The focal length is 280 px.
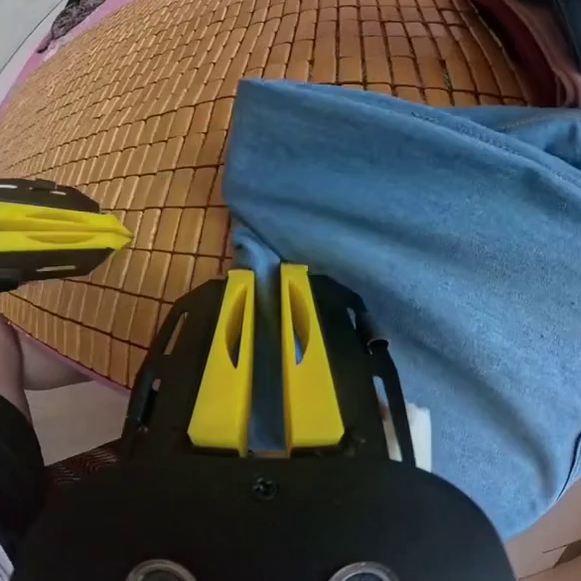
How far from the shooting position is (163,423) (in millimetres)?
60

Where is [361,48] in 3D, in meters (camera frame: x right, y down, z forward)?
(0.072, -0.221, 0.194)

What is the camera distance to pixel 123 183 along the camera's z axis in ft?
0.782

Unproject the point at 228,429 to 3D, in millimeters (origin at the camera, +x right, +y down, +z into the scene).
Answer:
(-14, 34, 62)

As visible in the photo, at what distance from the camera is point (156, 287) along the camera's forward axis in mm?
202

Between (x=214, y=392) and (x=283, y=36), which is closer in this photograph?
(x=214, y=392)

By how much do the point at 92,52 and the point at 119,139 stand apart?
43.8 cm

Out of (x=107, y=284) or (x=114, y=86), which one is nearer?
(x=107, y=284)

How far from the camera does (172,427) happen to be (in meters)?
0.060

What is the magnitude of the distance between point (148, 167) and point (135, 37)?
376mm

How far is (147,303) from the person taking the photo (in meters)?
0.202

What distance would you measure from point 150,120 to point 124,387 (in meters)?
0.273

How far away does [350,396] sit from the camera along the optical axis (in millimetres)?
71

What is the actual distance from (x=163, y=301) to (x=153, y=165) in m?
0.136

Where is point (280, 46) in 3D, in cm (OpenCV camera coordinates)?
(-0.4, -24.8, 21.7)

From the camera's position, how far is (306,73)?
201 millimetres

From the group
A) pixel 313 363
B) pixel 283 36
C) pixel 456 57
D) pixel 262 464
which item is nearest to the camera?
pixel 262 464

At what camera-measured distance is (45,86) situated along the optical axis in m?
0.423

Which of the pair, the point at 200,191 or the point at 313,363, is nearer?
the point at 313,363

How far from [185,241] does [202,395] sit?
0.160 m

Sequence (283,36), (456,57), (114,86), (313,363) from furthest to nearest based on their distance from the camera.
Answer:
(114,86), (283,36), (456,57), (313,363)

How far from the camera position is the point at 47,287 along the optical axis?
0.242m

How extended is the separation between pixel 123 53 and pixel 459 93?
52.1 centimetres
